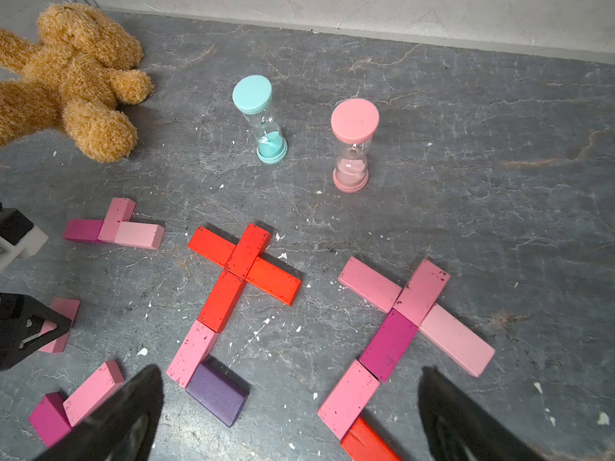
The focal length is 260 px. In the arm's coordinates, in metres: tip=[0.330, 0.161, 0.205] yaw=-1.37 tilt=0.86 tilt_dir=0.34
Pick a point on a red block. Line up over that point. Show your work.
Red block: pixel (369, 443)
Where the gripper would land: (324, 356)
Offset right in the picture ≈ 0.040 m
Offset up in the picture ≈ -0.066 m
Picture right, in the arm's axes = (cos(yaw), sin(yaw)) = (cos(-1.37), sin(-1.37)) = (0.199, -0.980)
Picture up, in the arm's axes = (-sin(yaw), cos(yaw)) = (0.980, 0.199)
Move = offset right × picture right + offset up × picture up = 0.040 × (0.199, -0.980) + (-0.066) × (0.980, 0.199) = (-0.057, -0.052) m
Target = tip + move = (0.330, 0.161) + (-0.057, -0.052) = (0.273, 0.109) m
Distance to move = √((-0.057)² + (-0.052)²) = 0.077 m
Lined up before moving (within 0.02 m)? 0.077 ≥ 0.02, so no
